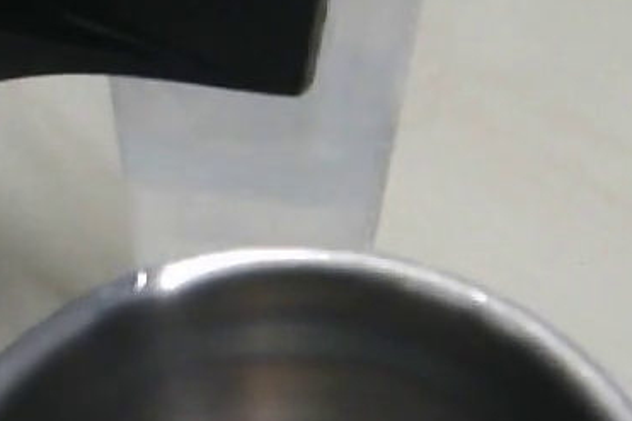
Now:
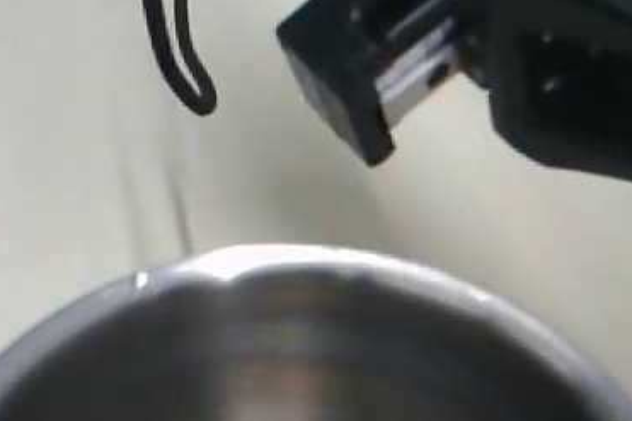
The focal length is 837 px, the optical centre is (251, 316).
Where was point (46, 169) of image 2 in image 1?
out of view
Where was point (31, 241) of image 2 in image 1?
out of view
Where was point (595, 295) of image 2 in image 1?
[76, 173]
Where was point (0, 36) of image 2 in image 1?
out of view
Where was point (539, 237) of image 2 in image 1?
[35, 142]
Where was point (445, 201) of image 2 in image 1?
out of view
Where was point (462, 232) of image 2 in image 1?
out of view
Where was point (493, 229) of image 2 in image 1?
out of view
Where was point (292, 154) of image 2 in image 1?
out of view
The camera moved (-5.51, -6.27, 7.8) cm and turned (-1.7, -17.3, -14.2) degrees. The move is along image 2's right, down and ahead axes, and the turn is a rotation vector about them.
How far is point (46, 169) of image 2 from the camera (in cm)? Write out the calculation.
Same point in image 1: out of view, so can't triangulate
Estimated depth ≈ 29.8 cm
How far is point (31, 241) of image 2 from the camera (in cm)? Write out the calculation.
Same point in image 1: out of view, so can't triangulate
Estimated depth ≈ 27.3 cm
